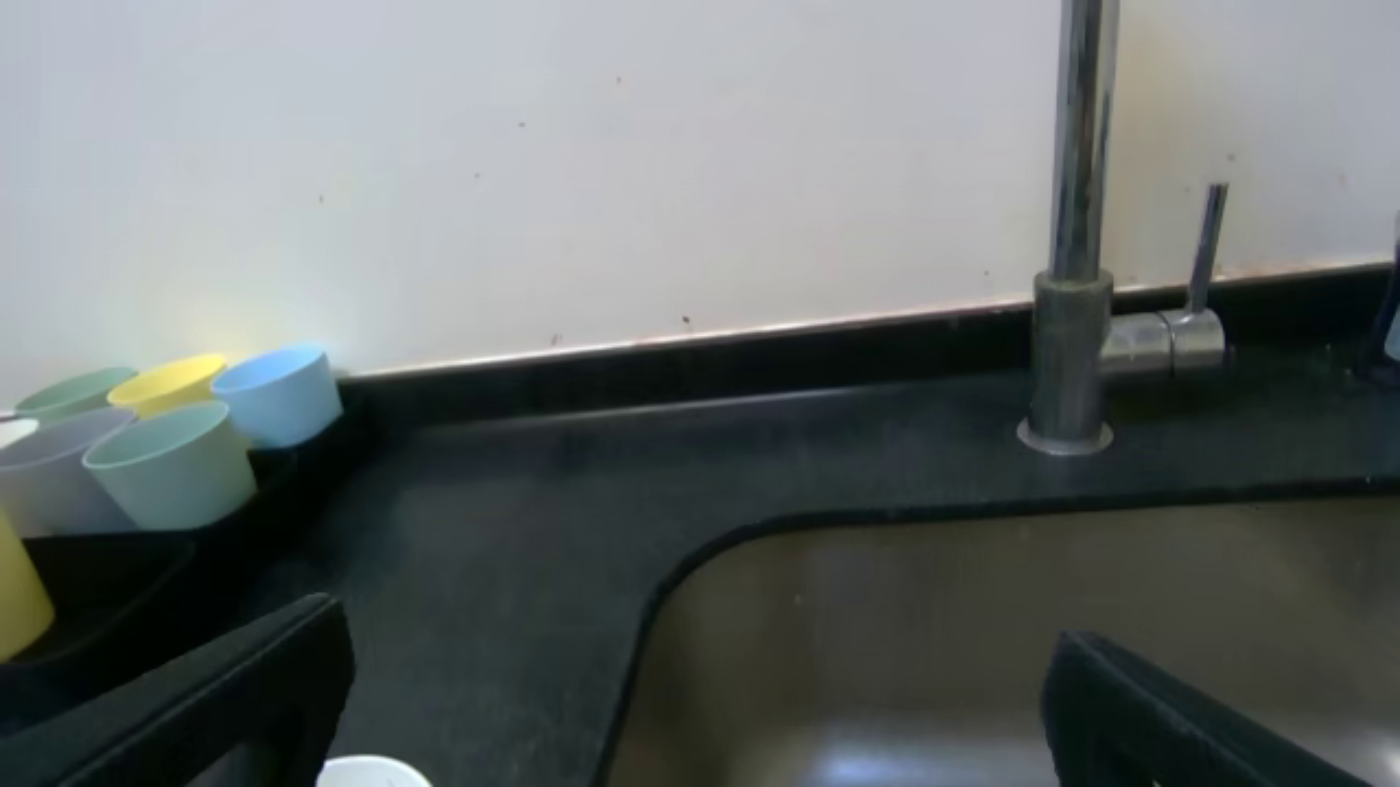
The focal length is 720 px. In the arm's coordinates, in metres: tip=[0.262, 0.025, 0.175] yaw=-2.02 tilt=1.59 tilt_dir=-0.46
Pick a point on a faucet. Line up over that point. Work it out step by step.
Faucet: pixel (1090, 346)
Spot straight below the gripper: below the picture
Gap right in the picture: about 0.180 m
Gap up in the picture: about 0.268 m
Picture right, in the arm's axes = (cos(yaw), sin(yaw)) = (cos(-2.02), sin(-2.02)) = (-0.434, -0.901)
Picture up, in the arm's axes = (-sin(yaw), cos(yaw)) = (0.901, -0.434)
Move = gap right * picture right + gap up * picture up = 0.180 * (-0.434, -0.901) + 0.268 * (0.901, -0.434) = (0.163, -0.278) m
Target = tip + move = (0.262, 0.025) + (0.163, -0.278) = (0.425, -0.253) m
Length of the move = sqrt(0.163^2 + (-0.278)^2) = 0.322 m
Lined up before moving (within 0.02 m)? 0.322 >= 0.02, so no
